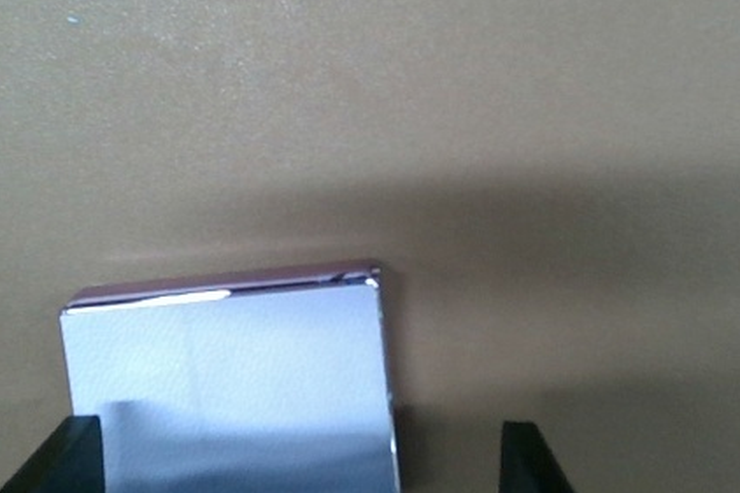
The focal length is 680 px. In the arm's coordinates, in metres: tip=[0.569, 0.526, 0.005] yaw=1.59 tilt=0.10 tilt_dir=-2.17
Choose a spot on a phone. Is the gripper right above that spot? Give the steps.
Phone: at (235, 451)
Going straight down, the gripper lands at: (308, 437)
Offset right in the picture ≈ -0.016 m
Offset up in the picture ≈ -0.001 m
Picture right, in the arm's axes = (cos(yaw), sin(yaw)) = (cos(1.59), sin(1.59)) = (-0.019, 1.000)
Picture up, in the arm's axes = (-sin(yaw), cos(yaw)) = (-1.000, -0.019)
Move = offset right * picture right + offset up * picture up = -0.016 * (-0.019, 1.000) + (-0.001) * (-1.000, -0.019) = (0.001, -0.016) m
Goal = tip + move = (0.569, 0.526) + (0.001, -0.016) = (0.570, 0.510) m
Length of the move = sqrt(0.001^2 + (-0.016)^2) = 0.016 m
Lined up (within 0.02 m)? 0.016 < 0.02, so yes
